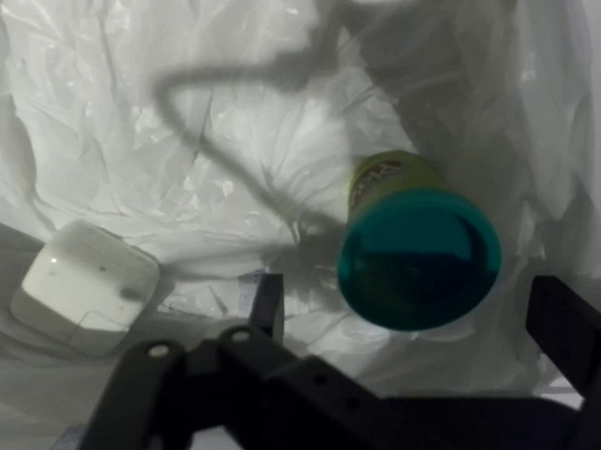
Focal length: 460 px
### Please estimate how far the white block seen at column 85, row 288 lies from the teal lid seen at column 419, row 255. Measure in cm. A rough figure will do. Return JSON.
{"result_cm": 13}

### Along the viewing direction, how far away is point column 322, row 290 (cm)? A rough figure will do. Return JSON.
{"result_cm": 21}

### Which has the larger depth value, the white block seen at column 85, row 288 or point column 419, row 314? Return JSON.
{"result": "white block seen at column 85, row 288"}

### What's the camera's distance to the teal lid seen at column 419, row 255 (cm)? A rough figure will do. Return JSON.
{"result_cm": 15}

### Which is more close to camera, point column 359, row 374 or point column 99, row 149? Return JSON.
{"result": "point column 99, row 149"}

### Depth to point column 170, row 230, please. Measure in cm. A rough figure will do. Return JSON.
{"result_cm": 20}

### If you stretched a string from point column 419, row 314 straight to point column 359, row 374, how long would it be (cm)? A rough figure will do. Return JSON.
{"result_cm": 9}

